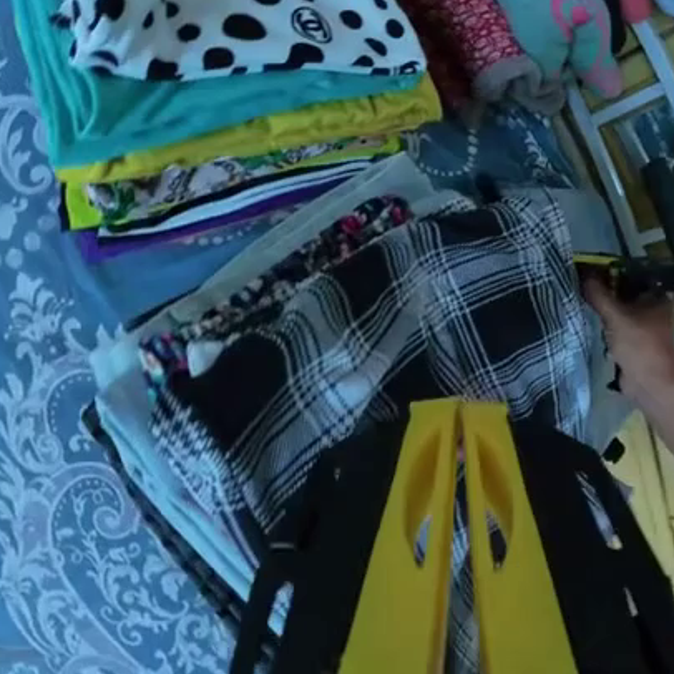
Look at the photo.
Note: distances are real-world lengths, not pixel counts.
Prompt: I'd like to know the distance between the spot at pixel (70, 248) and the spot at pixel (595, 615).
Response: 87.7 centimeters.

Prompt: In this picture, how far from the camera is the spot at pixel (146, 123)?
Response: 59.4 centimeters.

Prompt: How far back from the lens is the spot at pixel (595, 615)?
Response: 5.7 centimeters.

Prompt: depth from camera for the spot at pixel (600, 68)
Response: 85.9 centimeters.

